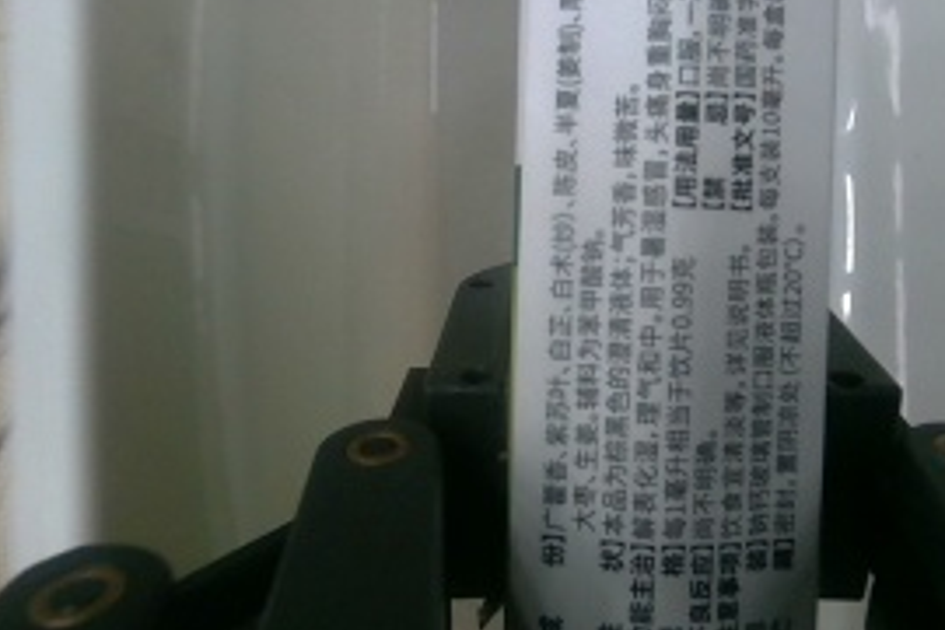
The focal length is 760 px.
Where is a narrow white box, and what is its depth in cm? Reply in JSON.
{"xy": [666, 225], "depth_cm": 6.9}
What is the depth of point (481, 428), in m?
0.079
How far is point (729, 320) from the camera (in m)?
0.069
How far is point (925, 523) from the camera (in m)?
0.067
